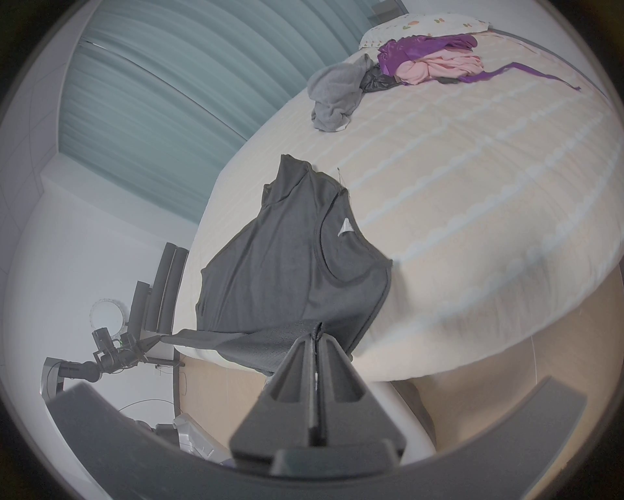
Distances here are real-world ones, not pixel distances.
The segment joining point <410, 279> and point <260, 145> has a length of 95.5 cm.
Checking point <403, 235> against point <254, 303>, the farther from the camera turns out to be point <254, 303>.
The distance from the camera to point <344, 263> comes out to 23.1 cm.
